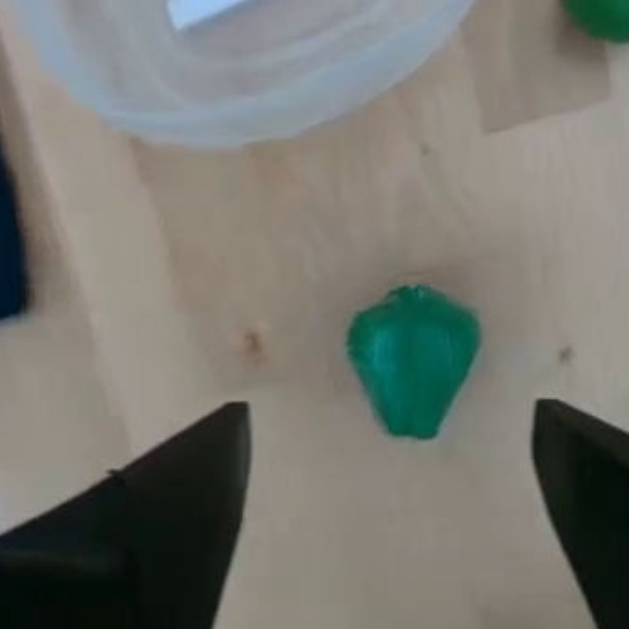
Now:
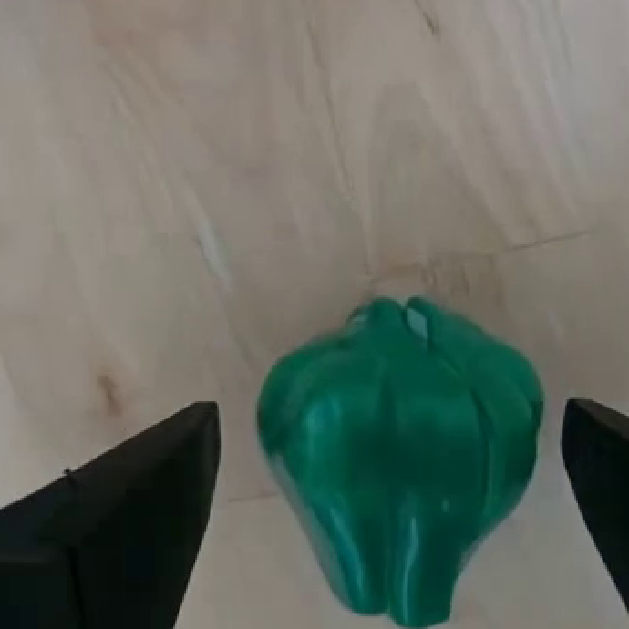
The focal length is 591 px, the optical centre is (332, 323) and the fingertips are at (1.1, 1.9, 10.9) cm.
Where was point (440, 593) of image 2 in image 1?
[434, 418]
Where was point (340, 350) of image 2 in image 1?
[385, 310]
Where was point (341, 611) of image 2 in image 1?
[383, 436]
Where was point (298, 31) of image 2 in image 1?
[358, 155]
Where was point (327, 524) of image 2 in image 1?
[382, 389]
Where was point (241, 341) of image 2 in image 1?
[324, 311]
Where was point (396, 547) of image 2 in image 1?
[413, 401]
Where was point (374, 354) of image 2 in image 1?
[403, 308]
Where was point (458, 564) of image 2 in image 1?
[443, 411]
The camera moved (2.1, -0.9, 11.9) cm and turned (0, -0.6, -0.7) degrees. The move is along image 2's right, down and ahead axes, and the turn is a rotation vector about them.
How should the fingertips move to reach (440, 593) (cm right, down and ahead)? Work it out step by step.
In image 1: (434, 418)
Lens distortion: small
Without the rotation = (434, 418) rotated by (0, 0.6, 0.7) degrees = (439, 419)
Shift in y = 419 - 593 = -174 px
Pixels from centre = 419 - 323 = 96 px
Depth = (focal length * move down - pixels from centre * move ahead) / shift = (591 * (-0.9) - 96 * 11.9) / (-174) = (-531.9 - 1142.4) / (-174) = -1674.3 / (-174) = 9.6 cm
Right of the camera = (x - centre x) * depth / focal length = (440 - 332) * 9.6 / 591 = 1.8 cm
Down from the camera = (y - centre y) * depth / focal length = (593 - 323) * 9.6 / 591 = 4.4 cm
From the fingertips = (right, down, depth) - fingertips = (1.8, 4.4, 9.6) - (1.1, 1.9, 10.9) = (0.7, 2.5, -1.3) cm
Between the fingers? no
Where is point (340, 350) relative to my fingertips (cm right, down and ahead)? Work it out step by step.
In image 1: (385, 310)
Lens distortion: small
Without the rotation = (385, 310) rotated by (0, 0.6, 0.7) degrees = (391, 311)
Shift in x = 391 - 340 = 51 px
Pixels from centre = 391 - 332 = 59 px
Depth = (focal length * move right - pixels from centre * move ahead) / shift = (591 * 2.1 - 59 * 11.9) / 51 = (1241.1 - 702.1) / 51 = 539 / 51 = 10.6 cm
Right of the camera = (x - centre x) * depth / focal length = (340 - 332) * 10.6 / 591 = 0.1 cm
Down from the camera = (y - centre y) * depth / focal length = (350 - 323) * 10.6 / 591 = 0.5 cm
From the fingertips = (right, down, depth) - fingertips = (0.1, 0.5, 10.6) - (1.1, 1.9, 10.9) = (-1.0, -1.4, -0.3) cm
Between the fingers? maybe
